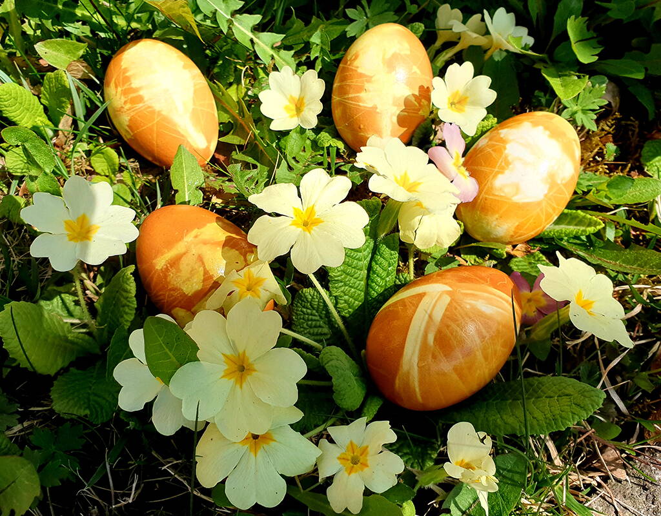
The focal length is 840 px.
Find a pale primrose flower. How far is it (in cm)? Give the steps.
Pixel: (239, 371)
Opposite edges: (226, 438), (249, 298)
Size in the image = sqrt((249 - 226)**2 + (438 - 298)**2) = 142 px
True size ~ 4.0 cm
Distance = focal length * true size / size in the image = 840 * 4.0 / 142 = 23.7 cm
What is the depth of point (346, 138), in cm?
34.3
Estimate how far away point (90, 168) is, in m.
0.348
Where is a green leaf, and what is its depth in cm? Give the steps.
Pixel: (537, 409)
Opposite edges: (440, 416), (604, 396)
Size in the image = sqrt((604 - 440)**2 + (416 - 396)**2) = 165 px
True size ~ 5.3 cm
Distance = focal length * true size / size in the image = 840 * 5.3 / 165 = 27.0 cm
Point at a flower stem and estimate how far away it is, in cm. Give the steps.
Pixel: (335, 317)
Opposite edges: (311, 274), (360, 361)
Size in the image = sqrt((360 - 311)**2 + (361 - 274)**2) = 100 px
True size ~ 3.4 cm
Distance = focal length * true size / size in the image = 840 * 3.4 / 100 = 28.6 cm
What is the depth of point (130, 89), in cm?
31.6
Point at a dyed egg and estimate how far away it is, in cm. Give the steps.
Pixel: (443, 337)
Opposite edges: (379, 388), (511, 281)
Size in the image = sqrt((511 - 379)**2 + (388 - 281)**2) = 170 px
True size ~ 5.4 cm
Distance = focal length * true size / size in the image = 840 * 5.4 / 170 = 26.7 cm
